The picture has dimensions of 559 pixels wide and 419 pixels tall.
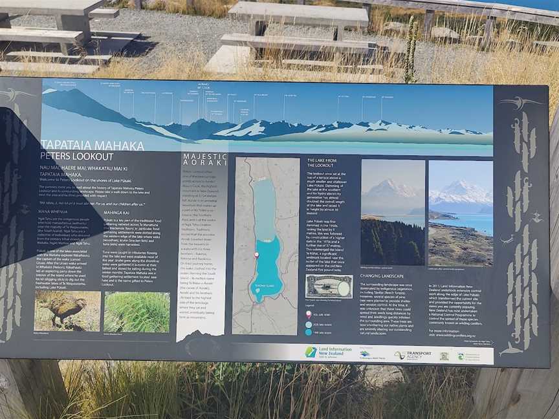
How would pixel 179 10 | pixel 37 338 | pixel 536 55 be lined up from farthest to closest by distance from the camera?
pixel 179 10, pixel 536 55, pixel 37 338

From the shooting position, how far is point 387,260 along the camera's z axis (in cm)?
205

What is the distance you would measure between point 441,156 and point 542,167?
35 cm

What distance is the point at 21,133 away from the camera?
6.93ft

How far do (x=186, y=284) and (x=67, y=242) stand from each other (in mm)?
453

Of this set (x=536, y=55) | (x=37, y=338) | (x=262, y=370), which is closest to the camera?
(x=37, y=338)

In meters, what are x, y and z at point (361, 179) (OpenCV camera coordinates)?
(0.29, -0.11, 2.07)

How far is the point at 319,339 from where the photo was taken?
2027 millimetres

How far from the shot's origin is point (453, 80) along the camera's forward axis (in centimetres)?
527

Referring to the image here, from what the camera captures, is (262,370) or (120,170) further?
(262,370)

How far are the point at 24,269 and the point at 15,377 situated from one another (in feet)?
1.38

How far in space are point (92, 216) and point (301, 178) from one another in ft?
2.49

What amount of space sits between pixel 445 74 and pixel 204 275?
13.8 ft

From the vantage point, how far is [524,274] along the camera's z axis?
202 centimetres

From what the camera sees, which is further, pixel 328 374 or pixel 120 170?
pixel 328 374

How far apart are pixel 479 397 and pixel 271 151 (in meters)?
1.29

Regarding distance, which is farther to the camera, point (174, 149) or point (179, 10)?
point (179, 10)

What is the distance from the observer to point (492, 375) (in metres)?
2.25

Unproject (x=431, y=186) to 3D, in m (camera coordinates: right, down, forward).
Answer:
(0.54, -0.08, 2.07)

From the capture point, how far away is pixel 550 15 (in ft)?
29.4

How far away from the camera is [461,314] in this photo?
202cm

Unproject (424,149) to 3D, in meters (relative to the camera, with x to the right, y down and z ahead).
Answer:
(0.52, -0.21, 2.08)

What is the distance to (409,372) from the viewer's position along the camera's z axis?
289cm
